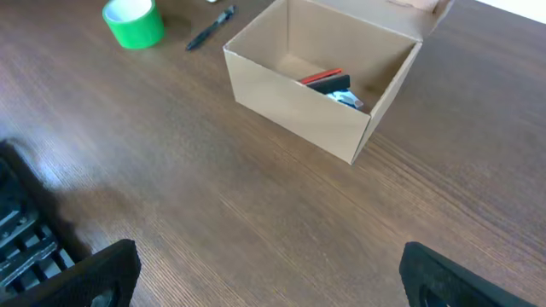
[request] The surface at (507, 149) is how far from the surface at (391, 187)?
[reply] 16.8 centimetres.
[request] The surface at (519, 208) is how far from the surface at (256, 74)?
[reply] 34.3 centimetres.
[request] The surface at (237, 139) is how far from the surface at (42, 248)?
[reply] 24.9 centimetres.
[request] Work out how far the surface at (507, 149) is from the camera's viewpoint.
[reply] 35.7 centimetres.
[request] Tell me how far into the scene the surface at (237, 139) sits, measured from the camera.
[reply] 38.2 centimetres.
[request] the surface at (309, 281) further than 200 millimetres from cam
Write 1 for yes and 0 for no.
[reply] 1
